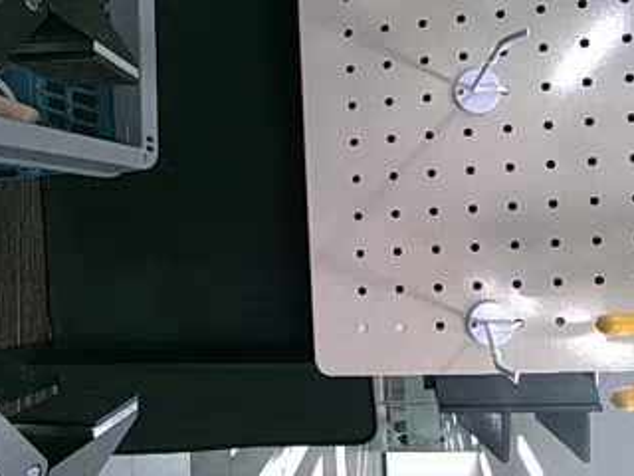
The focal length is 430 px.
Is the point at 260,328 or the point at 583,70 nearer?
the point at 583,70

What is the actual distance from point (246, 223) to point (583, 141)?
0.896ft

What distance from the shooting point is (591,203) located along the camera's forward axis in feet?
0.979

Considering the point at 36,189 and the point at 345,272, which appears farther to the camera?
the point at 36,189

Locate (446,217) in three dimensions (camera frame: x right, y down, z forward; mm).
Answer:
(98, -16, 317)

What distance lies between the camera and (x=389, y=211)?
326 millimetres

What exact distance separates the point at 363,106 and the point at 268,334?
20.6 cm

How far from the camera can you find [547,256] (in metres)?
0.302

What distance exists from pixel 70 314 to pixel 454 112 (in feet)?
1.248

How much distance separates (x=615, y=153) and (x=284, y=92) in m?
0.264

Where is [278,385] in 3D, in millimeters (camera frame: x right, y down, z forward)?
(-33, 129, 376)

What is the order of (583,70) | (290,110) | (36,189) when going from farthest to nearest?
(36,189), (290,110), (583,70)

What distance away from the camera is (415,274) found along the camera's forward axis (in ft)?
1.054

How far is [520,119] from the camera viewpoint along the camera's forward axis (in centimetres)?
30.7

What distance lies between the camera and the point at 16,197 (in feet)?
1.285

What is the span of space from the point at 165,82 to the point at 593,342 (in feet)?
1.343

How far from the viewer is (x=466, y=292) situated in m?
0.313

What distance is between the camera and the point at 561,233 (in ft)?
0.985

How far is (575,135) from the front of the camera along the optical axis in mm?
299

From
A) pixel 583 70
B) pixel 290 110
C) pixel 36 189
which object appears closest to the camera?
pixel 583 70

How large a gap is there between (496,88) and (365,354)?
22.3 cm

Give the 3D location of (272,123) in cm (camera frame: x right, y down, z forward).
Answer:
(-3.8, -9.9, 37.6)

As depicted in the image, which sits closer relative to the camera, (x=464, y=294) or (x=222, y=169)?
(x=464, y=294)
